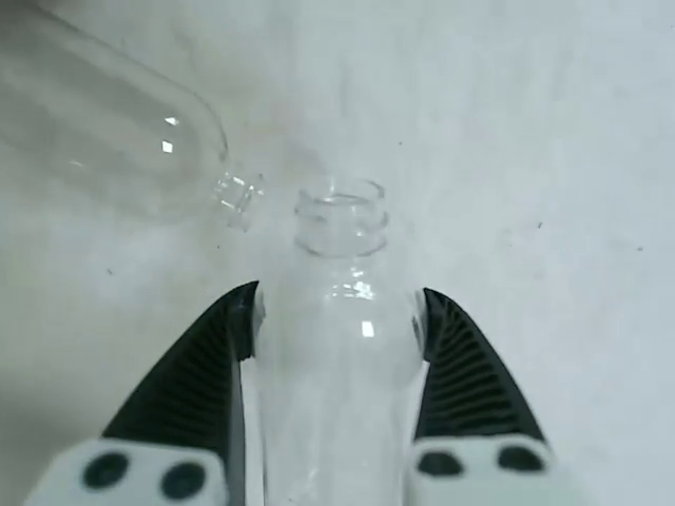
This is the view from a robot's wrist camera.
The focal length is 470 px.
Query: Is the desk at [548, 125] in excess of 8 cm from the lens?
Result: Yes
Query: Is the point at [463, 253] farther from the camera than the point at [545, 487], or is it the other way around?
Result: The point at [463, 253]
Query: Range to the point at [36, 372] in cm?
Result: 18.4 cm
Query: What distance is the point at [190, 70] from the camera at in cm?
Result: 15.5 cm
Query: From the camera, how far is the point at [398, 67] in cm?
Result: 15.9 cm
